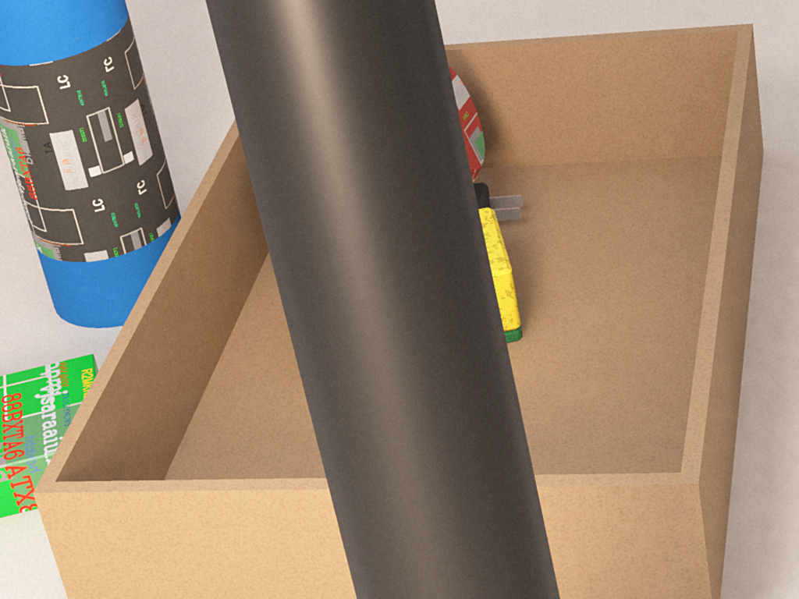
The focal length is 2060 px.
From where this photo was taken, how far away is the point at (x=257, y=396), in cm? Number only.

97.0

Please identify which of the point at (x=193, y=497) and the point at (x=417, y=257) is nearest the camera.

point at (x=417, y=257)

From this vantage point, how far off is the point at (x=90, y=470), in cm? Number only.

84.7

